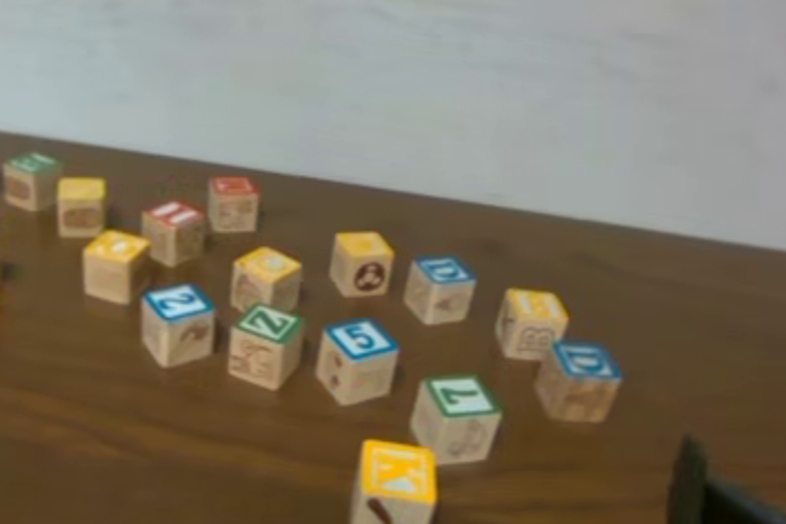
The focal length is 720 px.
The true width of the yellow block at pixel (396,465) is three centimetres.
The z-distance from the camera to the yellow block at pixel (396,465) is thirty centimetres.
